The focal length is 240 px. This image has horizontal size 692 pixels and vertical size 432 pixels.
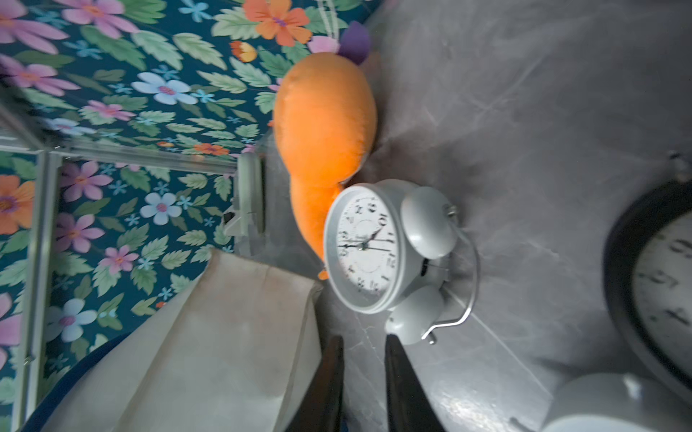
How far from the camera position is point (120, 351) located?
9.91 inches

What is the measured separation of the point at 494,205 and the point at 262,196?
463 mm

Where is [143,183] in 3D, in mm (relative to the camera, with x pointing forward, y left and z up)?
(684, 603, 71)

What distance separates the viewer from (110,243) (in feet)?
2.090

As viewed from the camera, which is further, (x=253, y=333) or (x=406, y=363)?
(x=253, y=333)

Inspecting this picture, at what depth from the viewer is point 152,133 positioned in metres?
0.530

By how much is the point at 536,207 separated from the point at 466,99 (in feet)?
0.285

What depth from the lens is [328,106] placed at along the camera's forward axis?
7.70 inches

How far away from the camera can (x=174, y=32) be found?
0.293 m

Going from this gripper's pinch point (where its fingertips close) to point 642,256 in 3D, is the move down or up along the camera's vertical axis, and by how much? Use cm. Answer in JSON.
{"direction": "up", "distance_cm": 3.1}

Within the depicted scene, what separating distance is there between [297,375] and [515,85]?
311 millimetres

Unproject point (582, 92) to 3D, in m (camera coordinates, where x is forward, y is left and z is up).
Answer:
(0.132, -0.123, 0.060)

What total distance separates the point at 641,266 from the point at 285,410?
284 millimetres

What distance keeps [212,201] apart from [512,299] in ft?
2.813

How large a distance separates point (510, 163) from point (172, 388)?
0.338 meters

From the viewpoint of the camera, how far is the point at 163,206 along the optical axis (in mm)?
711

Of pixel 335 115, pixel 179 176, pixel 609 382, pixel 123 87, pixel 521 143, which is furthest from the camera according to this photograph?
pixel 179 176

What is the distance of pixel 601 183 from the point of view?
12.5 centimetres

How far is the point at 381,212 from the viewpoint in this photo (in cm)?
18.4

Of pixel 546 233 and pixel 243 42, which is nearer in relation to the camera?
pixel 546 233

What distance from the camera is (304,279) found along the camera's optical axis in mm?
325

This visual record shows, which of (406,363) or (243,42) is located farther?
(243,42)

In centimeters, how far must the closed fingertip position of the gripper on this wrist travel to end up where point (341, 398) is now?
1.7

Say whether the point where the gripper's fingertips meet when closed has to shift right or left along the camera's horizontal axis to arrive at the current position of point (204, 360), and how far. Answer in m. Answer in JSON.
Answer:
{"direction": "left", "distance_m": 0.155}

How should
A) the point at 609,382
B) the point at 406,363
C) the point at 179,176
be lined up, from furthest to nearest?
the point at 179,176, the point at 609,382, the point at 406,363

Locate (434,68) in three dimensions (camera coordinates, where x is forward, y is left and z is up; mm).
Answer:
(203, -66, 111)

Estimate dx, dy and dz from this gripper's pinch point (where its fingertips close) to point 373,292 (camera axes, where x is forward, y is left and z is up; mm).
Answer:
(96, -13, -10)
